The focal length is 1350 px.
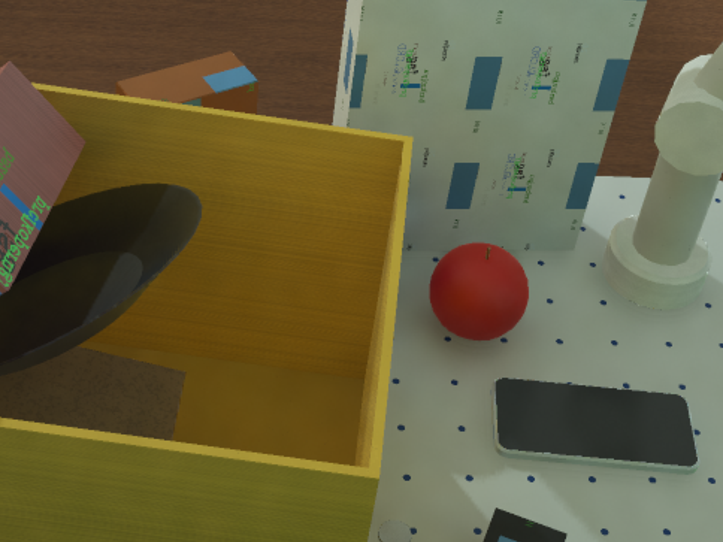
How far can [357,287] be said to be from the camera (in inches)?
35.55

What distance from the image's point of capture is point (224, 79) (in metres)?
0.919

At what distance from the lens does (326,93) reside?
7.731 ft

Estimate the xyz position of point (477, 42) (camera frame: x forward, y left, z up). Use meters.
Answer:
(0.937, -0.080, 0.159)

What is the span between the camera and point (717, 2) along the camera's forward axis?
2724 mm

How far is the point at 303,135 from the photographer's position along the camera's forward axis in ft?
2.688

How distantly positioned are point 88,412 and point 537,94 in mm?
402

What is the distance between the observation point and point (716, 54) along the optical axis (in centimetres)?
93.0

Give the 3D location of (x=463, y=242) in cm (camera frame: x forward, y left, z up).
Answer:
(107.1, -8.1, 2.2)

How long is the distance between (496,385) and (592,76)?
23.3cm

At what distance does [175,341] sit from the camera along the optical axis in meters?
0.955

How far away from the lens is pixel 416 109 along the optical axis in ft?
3.188

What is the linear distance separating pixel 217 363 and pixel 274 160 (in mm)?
190
